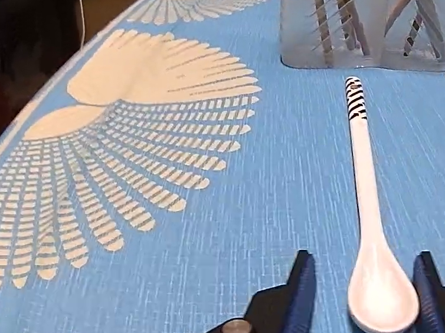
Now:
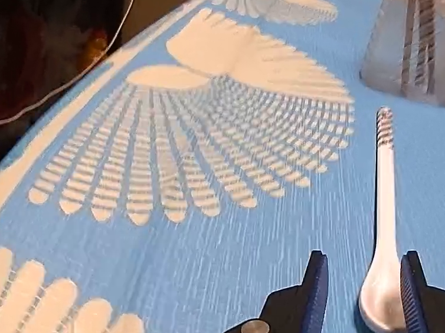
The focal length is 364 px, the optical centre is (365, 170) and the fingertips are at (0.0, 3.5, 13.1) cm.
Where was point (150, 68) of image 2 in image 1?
[47, 116]
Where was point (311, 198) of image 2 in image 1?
[183, 225]
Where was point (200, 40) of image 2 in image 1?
[102, 69]
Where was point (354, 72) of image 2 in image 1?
[275, 52]
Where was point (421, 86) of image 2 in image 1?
[354, 49]
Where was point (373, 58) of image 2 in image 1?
[285, 31]
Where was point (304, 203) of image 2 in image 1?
[173, 232]
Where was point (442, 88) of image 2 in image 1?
[375, 46]
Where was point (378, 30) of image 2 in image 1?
out of view
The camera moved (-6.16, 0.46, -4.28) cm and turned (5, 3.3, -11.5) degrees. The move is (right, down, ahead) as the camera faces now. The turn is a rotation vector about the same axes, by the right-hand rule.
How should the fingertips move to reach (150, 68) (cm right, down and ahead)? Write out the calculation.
Same point in image 1: (47, 116)
Lens distortion: too large to triangulate
Depth: about 19.8 cm
Right of the camera: about -13.9 cm
Down from the camera: about -6.6 cm
From the fingertips = (right, down, depth) - fingertips = (-13.9, -6.6, 19.8) - (0.0, 3.5, 13.1) = (-13.9, -10.1, 6.7) cm
If I closed now, would that point be between the fingertips? no
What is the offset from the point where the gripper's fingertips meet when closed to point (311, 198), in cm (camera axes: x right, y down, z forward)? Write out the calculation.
Same point in image 1: (183, 225)
Lens distortion: too large to triangulate
Depth: about 17.2 cm
Right of the camera = (x - centre x) * depth / focal length = (311 - 365) * 17.2 / 364 = -2.6 cm
Down from the camera = (y - centre y) * depth / focal length = (198 - 170) * 17.2 / 364 = 1.3 cm
From the fingertips = (right, down, depth) - fingertips = (-2.6, 1.3, 17.2) - (0.0, 3.5, 13.1) = (-2.6, -2.2, 4.1) cm
If I closed now, would that point be between the fingertips? no
